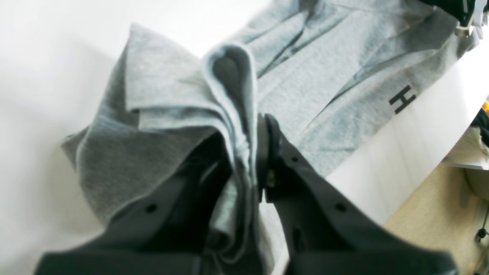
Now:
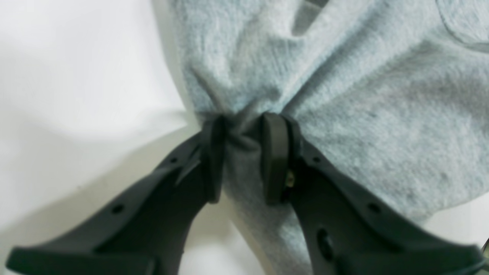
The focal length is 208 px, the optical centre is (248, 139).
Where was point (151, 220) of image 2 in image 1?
on the gripper
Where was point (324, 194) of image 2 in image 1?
on the gripper
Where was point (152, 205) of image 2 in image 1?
on the gripper
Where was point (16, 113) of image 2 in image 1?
out of view
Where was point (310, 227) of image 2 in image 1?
on the gripper
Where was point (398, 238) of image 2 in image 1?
on the gripper
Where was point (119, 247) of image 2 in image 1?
on the gripper
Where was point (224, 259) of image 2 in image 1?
out of view
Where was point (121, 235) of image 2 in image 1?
on the gripper
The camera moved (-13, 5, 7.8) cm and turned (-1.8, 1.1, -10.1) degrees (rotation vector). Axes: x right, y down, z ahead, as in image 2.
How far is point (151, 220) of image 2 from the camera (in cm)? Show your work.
In image 1: it moves with the camera, so can't triangulate
Depth by eye ≈ 6.2 cm
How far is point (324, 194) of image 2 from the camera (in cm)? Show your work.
In image 1: it moves with the camera, so can't triangulate
Depth by eye ≈ 7.2 cm
